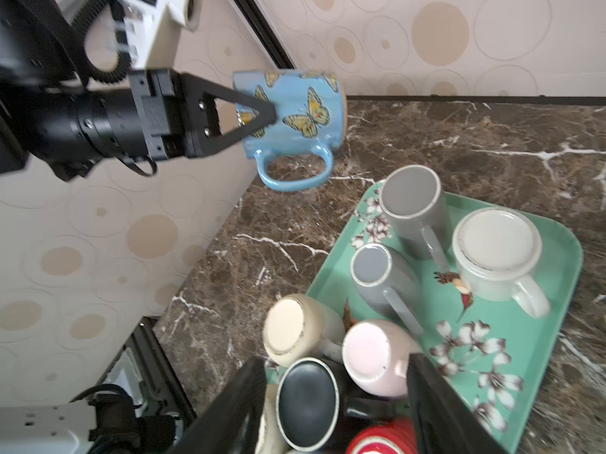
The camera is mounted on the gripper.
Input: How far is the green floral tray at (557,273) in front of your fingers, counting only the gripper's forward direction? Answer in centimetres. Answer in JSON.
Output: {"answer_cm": 18.7}
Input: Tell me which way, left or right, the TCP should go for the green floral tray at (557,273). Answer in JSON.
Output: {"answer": "right"}
